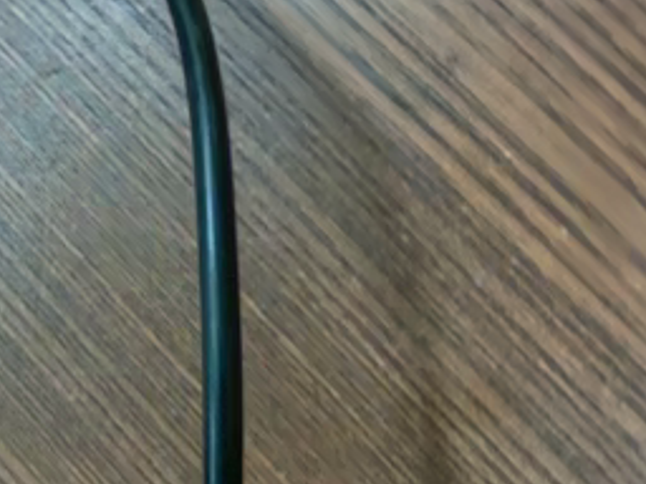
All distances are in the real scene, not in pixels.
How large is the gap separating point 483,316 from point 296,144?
0.04 m

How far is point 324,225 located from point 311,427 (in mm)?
29

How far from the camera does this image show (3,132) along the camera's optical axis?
0.12m

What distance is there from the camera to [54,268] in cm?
12.5

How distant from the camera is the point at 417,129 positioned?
4.46 inches

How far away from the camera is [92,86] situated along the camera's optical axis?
12.1 cm

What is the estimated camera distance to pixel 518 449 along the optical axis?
0.376 feet

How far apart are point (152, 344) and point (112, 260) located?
0.56 inches

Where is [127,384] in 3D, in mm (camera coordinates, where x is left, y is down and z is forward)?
(31, 22, 124)

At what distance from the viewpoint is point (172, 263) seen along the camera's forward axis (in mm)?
121

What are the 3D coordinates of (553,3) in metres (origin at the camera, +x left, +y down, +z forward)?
(-0.029, -0.030, 0.109)

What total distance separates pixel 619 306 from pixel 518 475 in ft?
0.09

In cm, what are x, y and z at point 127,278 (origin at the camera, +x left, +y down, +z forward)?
(3.0, 0.6, 12.3)

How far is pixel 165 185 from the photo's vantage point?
0.12 metres

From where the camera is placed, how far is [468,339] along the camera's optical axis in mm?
114

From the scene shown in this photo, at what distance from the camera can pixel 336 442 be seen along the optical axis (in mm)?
119
